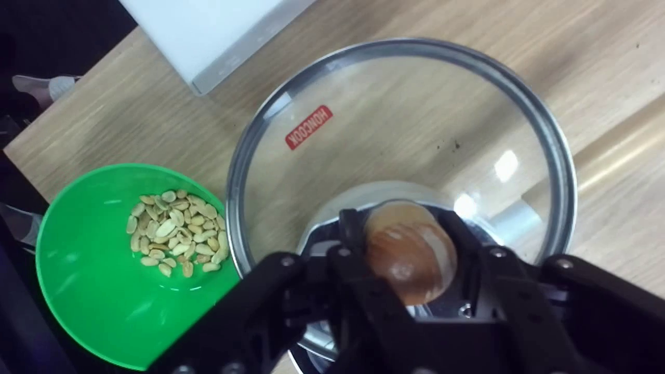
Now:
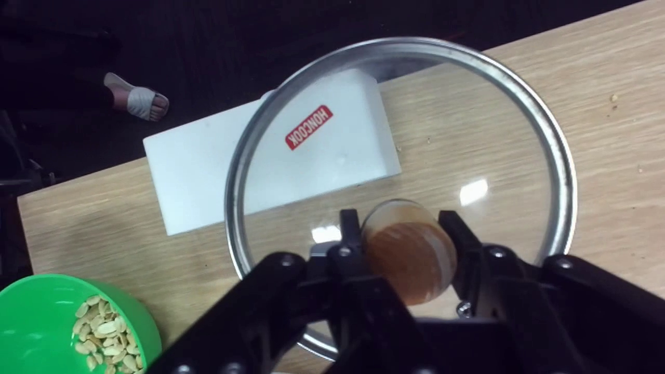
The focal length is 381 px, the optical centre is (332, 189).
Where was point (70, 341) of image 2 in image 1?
[134, 259]
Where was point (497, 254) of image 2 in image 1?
on the gripper
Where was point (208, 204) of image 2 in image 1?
[218, 25]
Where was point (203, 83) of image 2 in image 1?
hidden
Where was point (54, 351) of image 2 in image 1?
[123, 272]
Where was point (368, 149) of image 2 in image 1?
out of view
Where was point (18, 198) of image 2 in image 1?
[5, 150]
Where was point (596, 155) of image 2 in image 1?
out of view
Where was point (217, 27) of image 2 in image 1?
out of view
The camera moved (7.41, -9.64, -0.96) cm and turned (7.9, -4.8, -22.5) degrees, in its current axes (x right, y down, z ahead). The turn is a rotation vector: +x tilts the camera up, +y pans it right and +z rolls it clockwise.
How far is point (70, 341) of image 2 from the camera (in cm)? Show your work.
Match in image 1: (134, 259)
Lens distortion: small
Without the rotation = (134, 259) rotated by (-7.9, 4.8, 22.5) degrees = (147, 235)
Shift in y = 235 - 341 = -106 px
Pixels from centre = 235 - 189 = 46 px
Depth = (focal length * move down - pixels from centre * move ahead) / shift = (381 * (-9.64) - 46 * (-0.96)) / (-106) = (-3672.84 - (-44.16)) / (-106) = -3628.68 / (-106) = 34.2 cm
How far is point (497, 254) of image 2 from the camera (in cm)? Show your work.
Match in image 1: it moves with the camera, so can't triangulate
Depth ≈ 12.5 cm
